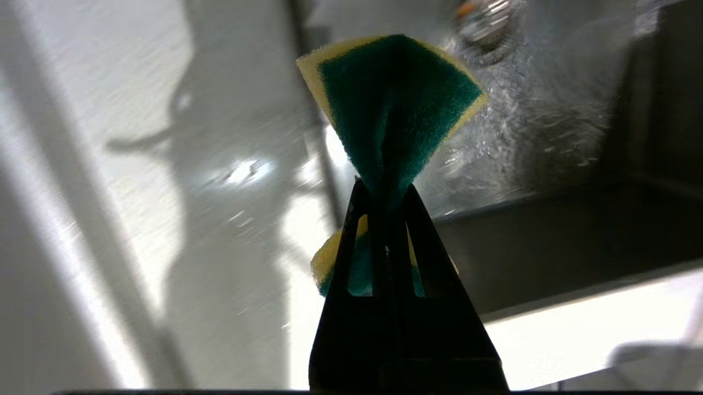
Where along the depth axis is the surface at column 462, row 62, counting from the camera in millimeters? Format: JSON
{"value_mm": 479}

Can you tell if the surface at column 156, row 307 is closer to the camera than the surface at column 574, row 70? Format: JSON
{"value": true}

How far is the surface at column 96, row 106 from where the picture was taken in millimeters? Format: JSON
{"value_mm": 212}

